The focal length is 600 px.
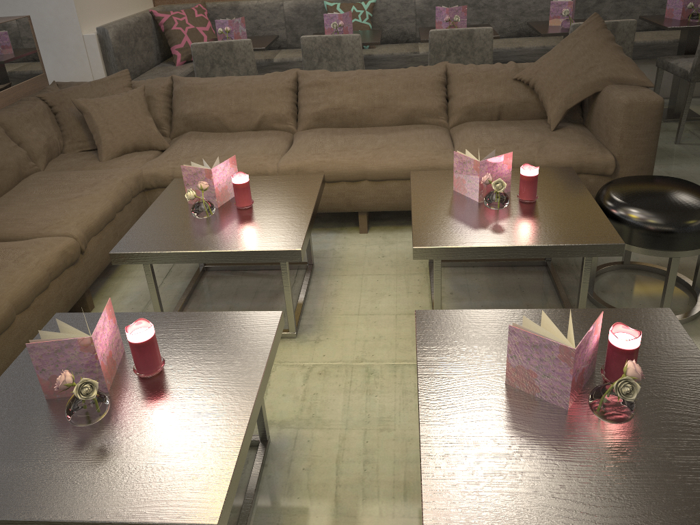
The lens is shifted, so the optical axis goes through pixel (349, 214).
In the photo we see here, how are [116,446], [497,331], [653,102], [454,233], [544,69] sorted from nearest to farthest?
1. [116,446]
2. [497,331]
3. [454,233]
4. [653,102]
5. [544,69]

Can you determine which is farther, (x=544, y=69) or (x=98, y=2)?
(x=98, y=2)

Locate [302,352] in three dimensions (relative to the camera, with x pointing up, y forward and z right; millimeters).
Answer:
(-488, 2144, -169)

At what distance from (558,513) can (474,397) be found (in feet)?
1.00

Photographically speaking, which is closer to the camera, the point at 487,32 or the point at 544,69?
the point at 544,69

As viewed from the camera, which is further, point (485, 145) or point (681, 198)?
point (485, 145)

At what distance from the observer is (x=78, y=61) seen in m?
4.04

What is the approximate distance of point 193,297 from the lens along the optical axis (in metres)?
2.52

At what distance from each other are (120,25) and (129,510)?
147 inches

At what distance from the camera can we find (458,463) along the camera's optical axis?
1160 millimetres

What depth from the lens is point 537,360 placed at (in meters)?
1.27

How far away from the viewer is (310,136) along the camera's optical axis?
3064 millimetres

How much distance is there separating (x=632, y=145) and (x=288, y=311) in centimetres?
163

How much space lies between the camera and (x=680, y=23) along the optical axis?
152 inches

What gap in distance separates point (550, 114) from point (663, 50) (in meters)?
2.15

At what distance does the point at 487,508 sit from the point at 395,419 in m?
0.78

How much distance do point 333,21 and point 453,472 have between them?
3.54m

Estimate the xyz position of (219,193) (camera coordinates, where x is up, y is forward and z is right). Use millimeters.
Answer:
(81, 2304, -499)

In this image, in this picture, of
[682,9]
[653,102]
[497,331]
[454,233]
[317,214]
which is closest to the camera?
[497,331]

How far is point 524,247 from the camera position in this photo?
6.25ft

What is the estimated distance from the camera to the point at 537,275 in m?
2.50

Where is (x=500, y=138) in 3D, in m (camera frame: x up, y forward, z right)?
(0.36, 2.84, 0.70)

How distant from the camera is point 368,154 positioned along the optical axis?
278 cm
